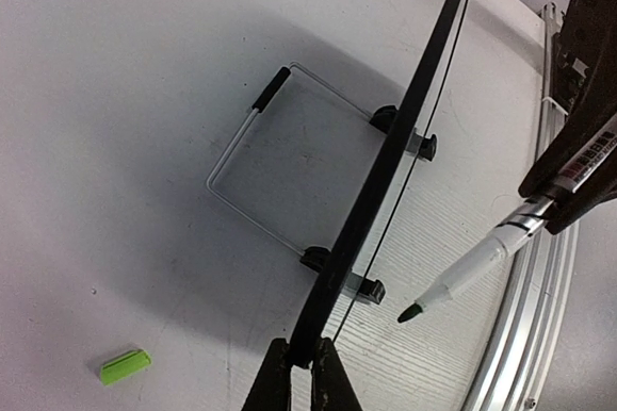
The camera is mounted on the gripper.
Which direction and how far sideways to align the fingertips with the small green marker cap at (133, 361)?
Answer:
It comes to 0.128 m left.
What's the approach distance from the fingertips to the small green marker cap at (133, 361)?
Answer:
Looks like 0.076 m.
